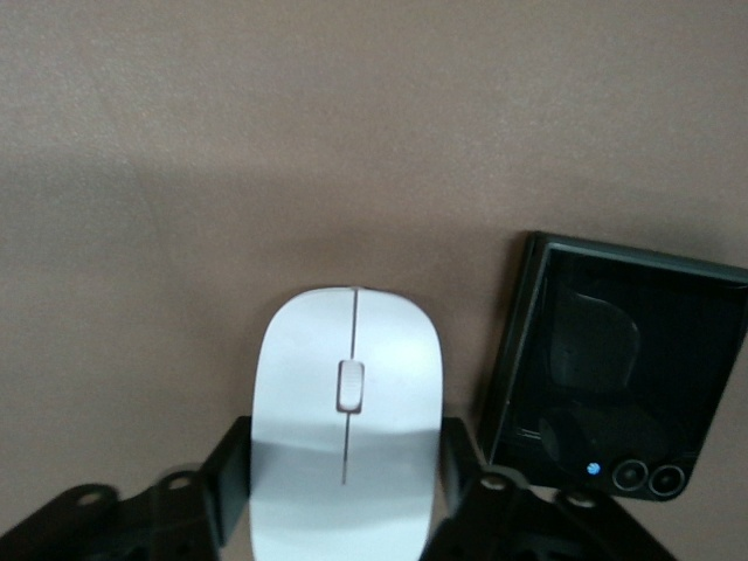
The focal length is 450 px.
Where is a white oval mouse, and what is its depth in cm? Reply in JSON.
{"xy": [346, 411], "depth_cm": 13.2}
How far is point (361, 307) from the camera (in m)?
0.133
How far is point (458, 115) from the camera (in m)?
0.137
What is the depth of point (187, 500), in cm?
10.7
